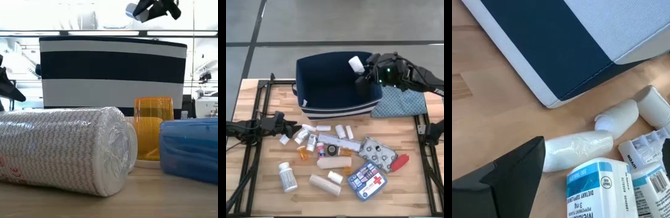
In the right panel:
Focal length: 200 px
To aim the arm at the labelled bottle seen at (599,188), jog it zero centimetres left and four centimetres down.
